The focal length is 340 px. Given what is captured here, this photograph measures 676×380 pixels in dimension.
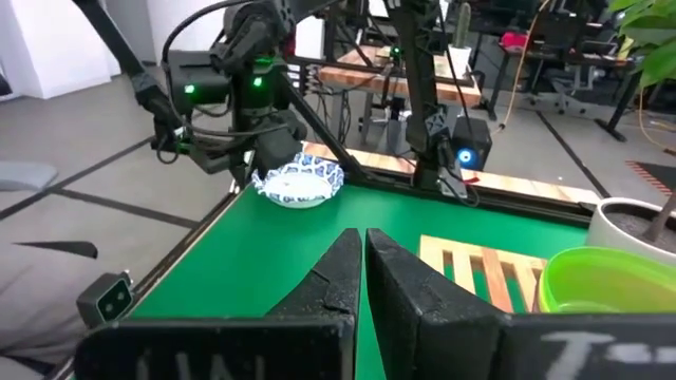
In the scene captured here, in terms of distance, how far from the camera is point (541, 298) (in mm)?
201

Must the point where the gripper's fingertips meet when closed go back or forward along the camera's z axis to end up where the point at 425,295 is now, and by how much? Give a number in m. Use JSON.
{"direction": "back", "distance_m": 0.044}

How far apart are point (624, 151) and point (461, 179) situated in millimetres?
4199

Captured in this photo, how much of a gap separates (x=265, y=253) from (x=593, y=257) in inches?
16.60

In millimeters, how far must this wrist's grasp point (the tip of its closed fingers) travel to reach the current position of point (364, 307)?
380

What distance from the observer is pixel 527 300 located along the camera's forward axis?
10.53 inches

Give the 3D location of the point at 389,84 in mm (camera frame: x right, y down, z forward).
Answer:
(266, -527, 1723)

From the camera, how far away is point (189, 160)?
253.0cm

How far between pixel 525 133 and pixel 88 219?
4213 mm

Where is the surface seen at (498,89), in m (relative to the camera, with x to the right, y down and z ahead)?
(2.210, -1.382, 4.680)

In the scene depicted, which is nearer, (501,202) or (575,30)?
(501,202)

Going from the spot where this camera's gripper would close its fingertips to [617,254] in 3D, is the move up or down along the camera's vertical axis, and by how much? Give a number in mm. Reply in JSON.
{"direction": "down", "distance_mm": 26}

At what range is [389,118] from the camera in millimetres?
3253

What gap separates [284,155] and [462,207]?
1.345ft

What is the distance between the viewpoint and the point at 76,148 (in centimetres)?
256.4

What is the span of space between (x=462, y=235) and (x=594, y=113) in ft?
18.19

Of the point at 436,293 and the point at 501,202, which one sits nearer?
the point at 436,293

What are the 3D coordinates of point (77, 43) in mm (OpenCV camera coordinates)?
(-2681, -1525, 3544)

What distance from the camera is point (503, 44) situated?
4.43 meters

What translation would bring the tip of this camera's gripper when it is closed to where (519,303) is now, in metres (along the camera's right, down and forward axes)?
(0.140, 0.074, 0.171)

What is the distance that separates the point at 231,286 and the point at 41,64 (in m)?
4.14

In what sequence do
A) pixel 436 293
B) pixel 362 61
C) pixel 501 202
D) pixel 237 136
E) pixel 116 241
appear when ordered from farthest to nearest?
pixel 362 61
pixel 116 241
pixel 501 202
pixel 237 136
pixel 436 293

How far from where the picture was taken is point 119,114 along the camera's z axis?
3250 mm

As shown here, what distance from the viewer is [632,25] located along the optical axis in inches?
14.21

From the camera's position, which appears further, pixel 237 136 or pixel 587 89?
pixel 587 89

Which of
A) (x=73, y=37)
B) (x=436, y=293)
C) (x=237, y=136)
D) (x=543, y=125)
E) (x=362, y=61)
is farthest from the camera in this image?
(x=543, y=125)

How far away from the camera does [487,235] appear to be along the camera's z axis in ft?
2.06
